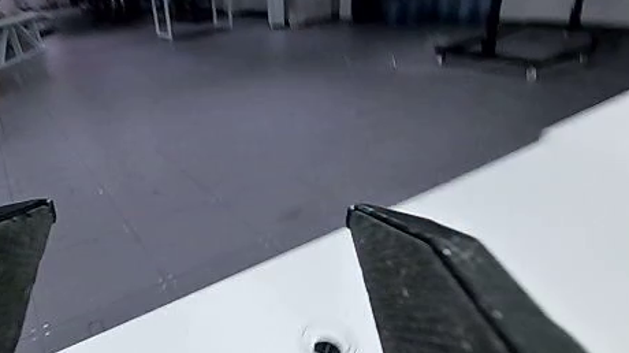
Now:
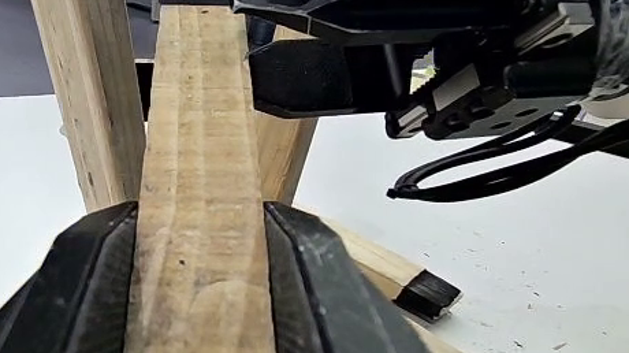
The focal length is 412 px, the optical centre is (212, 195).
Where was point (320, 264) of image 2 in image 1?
on the gripper
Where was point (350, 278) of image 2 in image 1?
on the gripper
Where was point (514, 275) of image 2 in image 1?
out of view
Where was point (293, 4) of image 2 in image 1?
out of view
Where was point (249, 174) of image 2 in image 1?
out of view
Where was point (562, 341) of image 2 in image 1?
out of view
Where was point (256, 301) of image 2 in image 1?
out of view
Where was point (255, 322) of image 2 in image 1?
out of view
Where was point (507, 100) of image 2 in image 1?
out of view
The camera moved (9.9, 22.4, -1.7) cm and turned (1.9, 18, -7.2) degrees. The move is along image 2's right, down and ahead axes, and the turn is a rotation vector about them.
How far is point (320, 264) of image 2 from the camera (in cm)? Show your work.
Same point in image 1: it moves with the camera, so can't triangulate
Depth by eye ≈ 7.2 cm
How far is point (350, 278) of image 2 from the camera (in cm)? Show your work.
Same point in image 1: it moves with the camera, so can't triangulate
Depth by eye ≈ 7.0 cm
